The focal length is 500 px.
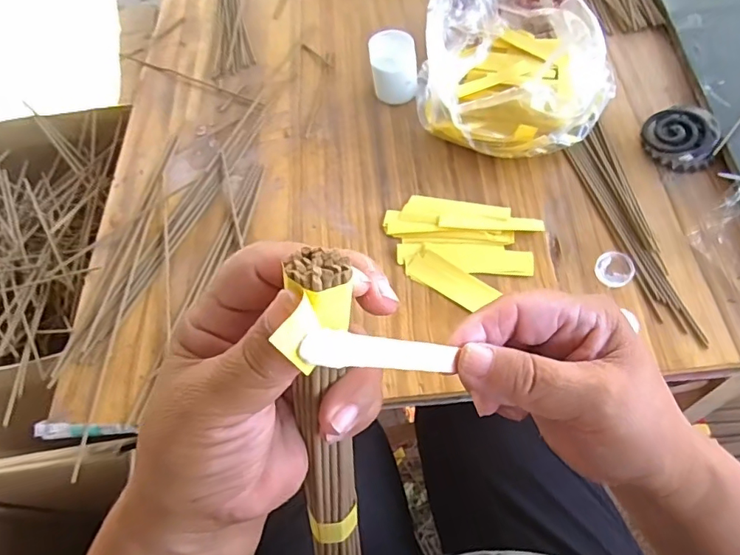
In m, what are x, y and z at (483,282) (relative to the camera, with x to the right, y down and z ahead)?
(0.117, 0.005, 0.504)

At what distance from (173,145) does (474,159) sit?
1.200 feet

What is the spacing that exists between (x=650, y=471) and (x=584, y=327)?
6.3cm

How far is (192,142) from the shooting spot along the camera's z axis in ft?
2.15

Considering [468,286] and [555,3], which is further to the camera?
[555,3]

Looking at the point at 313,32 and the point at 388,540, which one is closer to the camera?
the point at 388,540

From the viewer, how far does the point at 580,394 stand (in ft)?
0.58

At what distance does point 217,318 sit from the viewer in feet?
0.61

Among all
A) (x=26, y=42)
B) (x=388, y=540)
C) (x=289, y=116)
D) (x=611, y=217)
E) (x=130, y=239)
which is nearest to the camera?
(x=388, y=540)

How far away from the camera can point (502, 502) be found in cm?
42.7

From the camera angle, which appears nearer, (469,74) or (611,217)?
(611,217)

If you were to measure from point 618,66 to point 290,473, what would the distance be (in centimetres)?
64.7

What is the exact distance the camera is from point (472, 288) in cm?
50.3

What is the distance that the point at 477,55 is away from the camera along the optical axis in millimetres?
626

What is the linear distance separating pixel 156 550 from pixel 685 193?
56.6 centimetres

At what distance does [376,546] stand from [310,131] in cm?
47.1

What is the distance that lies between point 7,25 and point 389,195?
159.5 centimetres

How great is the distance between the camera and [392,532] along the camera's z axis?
1.551ft

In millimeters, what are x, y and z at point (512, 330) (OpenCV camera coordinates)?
(58, 21, 198)

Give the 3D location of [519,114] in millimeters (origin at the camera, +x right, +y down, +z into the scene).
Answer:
(160, -173, 523)

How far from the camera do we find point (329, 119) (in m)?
0.65

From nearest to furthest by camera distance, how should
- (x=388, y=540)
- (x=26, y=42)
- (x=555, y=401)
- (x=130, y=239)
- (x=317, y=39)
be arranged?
1. (x=555, y=401)
2. (x=388, y=540)
3. (x=130, y=239)
4. (x=317, y=39)
5. (x=26, y=42)

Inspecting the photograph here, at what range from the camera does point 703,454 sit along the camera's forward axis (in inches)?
7.70
